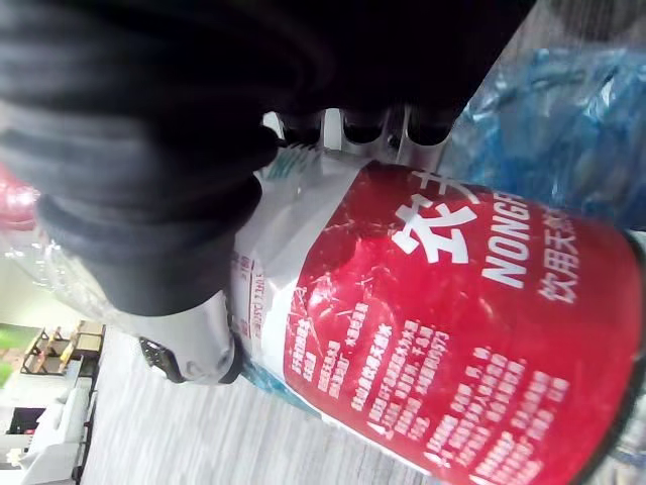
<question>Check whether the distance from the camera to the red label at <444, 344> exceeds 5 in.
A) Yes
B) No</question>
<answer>B</answer>
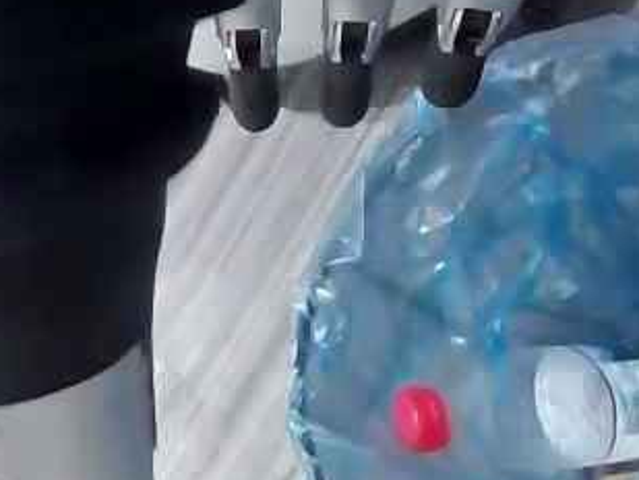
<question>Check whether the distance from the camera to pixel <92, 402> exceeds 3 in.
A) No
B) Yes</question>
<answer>A</answer>
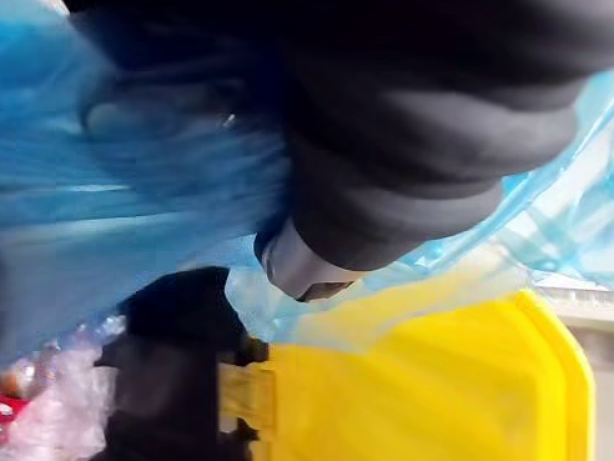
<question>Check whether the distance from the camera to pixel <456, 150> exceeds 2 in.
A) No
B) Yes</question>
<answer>B</answer>
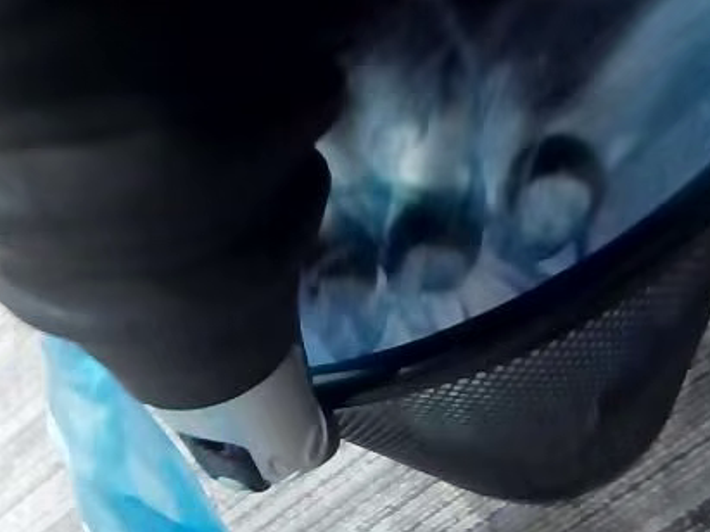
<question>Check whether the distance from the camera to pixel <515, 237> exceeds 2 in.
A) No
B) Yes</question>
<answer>B</answer>
